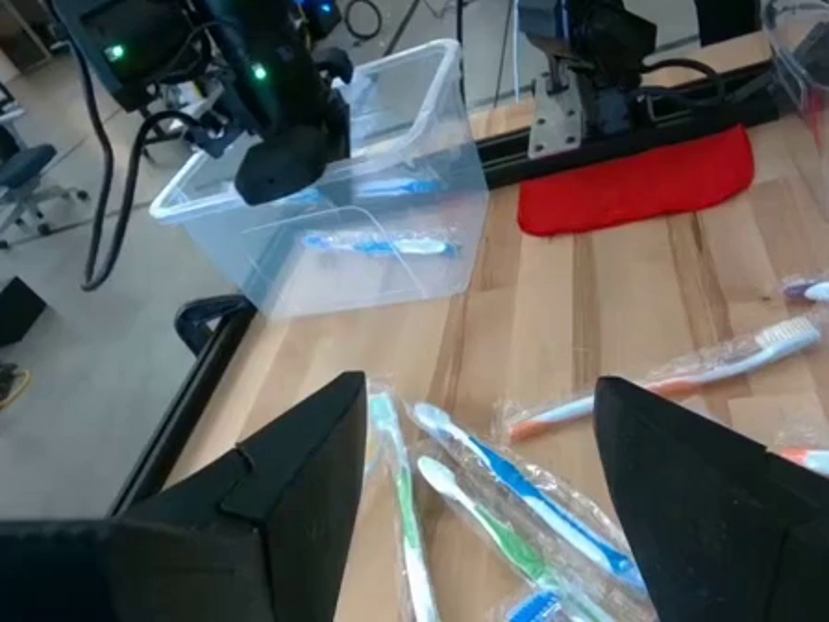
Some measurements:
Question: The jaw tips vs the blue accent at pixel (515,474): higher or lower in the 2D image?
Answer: higher

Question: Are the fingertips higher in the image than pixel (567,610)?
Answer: yep

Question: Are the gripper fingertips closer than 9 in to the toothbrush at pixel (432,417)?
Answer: nope

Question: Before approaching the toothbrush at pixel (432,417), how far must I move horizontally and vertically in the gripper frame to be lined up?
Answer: 0.3 in to the left, 6.0 in down

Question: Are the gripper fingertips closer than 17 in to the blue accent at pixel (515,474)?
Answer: yep

